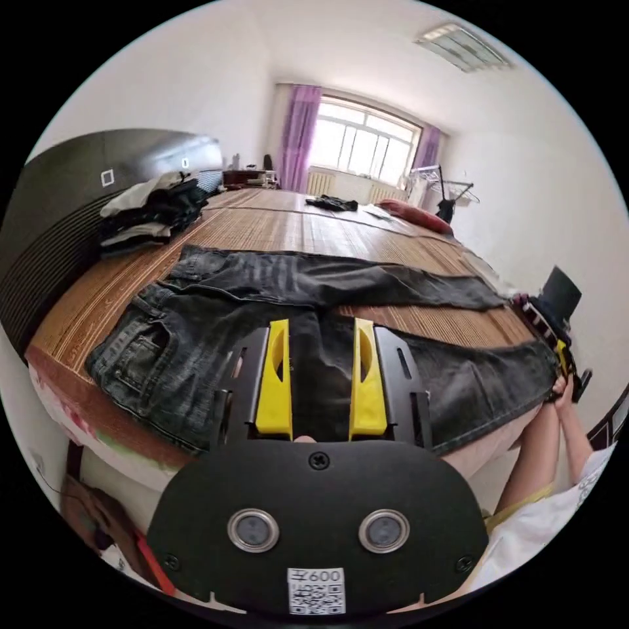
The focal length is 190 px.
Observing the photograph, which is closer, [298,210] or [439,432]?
[439,432]

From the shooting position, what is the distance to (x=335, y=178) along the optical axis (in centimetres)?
355.2

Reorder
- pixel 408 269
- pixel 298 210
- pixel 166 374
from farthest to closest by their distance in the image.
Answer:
pixel 298 210
pixel 408 269
pixel 166 374

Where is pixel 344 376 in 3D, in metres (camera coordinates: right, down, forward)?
(0.043, 0.086, 0.274)

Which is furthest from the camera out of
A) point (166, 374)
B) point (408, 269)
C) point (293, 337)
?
point (408, 269)

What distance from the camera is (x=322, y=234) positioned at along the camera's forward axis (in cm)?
75.4

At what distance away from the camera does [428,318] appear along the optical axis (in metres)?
0.458

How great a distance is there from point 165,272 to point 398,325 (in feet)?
2.037

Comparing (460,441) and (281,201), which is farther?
(281,201)

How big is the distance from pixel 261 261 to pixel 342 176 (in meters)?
4.476

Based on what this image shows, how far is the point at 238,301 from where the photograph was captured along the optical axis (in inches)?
12.85

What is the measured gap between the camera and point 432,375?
1.015 feet

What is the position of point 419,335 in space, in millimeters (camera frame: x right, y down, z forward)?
(245, 35, 399)

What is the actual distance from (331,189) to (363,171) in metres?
0.943

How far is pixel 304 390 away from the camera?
0.248m

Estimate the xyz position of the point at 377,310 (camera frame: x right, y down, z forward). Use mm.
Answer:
(147, -23, 433)

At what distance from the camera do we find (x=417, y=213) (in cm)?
138.0

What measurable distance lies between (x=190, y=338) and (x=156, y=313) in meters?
0.077

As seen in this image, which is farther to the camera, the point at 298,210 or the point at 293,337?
the point at 298,210

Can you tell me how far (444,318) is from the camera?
0.479m

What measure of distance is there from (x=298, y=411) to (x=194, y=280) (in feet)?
1.140

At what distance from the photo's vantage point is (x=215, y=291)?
31.9 cm

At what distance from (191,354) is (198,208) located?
77.4 cm
